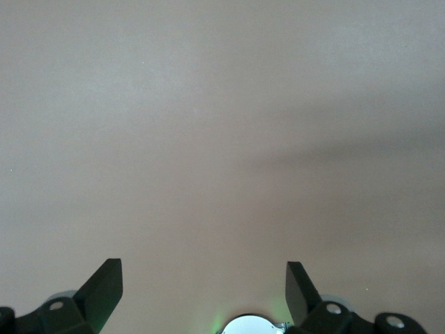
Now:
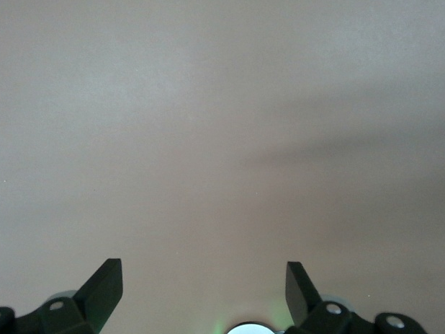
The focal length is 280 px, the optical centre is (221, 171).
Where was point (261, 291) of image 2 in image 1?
[261, 283]
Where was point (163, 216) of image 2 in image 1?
[166, 208]
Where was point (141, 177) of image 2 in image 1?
[145, 169]
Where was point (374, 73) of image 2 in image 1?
[375, 69]
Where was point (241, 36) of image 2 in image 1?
[246, 31]
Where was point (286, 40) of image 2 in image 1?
[290, 35]
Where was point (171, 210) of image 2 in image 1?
[173, 201]
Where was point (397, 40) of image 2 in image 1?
[397, 37]
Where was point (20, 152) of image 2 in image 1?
[26, 142]
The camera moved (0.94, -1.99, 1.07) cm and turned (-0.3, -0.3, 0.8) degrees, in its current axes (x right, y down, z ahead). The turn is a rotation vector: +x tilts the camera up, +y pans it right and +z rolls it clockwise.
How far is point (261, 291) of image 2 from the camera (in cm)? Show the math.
Match in image 1: (261, 283)
Lens distortion: small
With the camera's turn undone = (261, 283) rotated by (0.3, 0.3, -0.8) degrees = (264, 281)
Disparity in y = 281 - 291 = -10 px
Pixels from centre = 281 - 171 = 110 px
Depth = (focal length * move down - pixels from centre * move ahead) / disparity = (280 * (-1.99) - 110 * 1.07) / (-10) = (-557.2 - 117.7) / (-10) = -674.9 / (-10) = 67.5 cm
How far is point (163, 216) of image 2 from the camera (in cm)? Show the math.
Match in image 1: (166, 208)
Lens distortion: small
With the camera's turn undone = (166, 208) rotated by (0.3, 0.3, -0.8) degrees = (168, 207)
Disparity in y = 207 - 216 = -9 px, too small to triangulate
Depth by eye: about 62.5 cm
